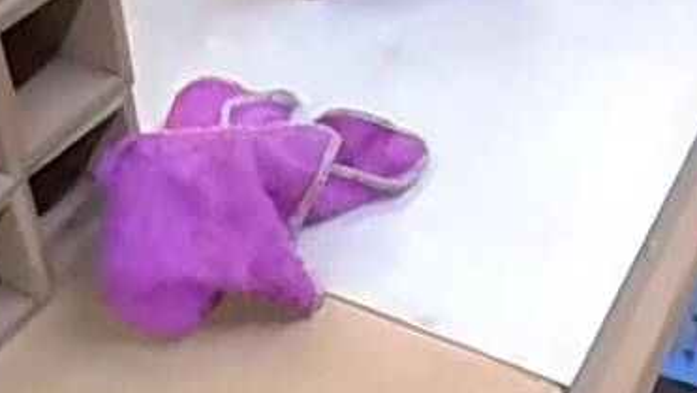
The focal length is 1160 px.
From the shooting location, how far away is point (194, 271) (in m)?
0.413

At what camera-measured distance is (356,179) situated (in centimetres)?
47.4

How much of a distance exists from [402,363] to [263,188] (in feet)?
0.267

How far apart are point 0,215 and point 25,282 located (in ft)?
0.106

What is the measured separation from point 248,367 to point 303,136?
8.9 centimetres

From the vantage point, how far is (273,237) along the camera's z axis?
42.8 centimetres

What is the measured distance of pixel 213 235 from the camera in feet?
1.371

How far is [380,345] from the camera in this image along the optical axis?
42.3 cm

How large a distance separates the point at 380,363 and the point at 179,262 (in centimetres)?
7.9

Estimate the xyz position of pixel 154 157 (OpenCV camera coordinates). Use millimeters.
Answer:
(-68, -14, 424)

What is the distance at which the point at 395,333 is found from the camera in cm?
42.6

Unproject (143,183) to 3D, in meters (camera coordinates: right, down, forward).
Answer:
(-0.071, -0.005, 0.418)

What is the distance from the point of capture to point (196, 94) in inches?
20.02

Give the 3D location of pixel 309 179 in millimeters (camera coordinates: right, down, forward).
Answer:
(-14, -7, 441)

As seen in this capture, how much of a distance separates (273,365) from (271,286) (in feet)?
0.091

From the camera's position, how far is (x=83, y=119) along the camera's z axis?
420 millimetres

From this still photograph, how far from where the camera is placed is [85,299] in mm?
445
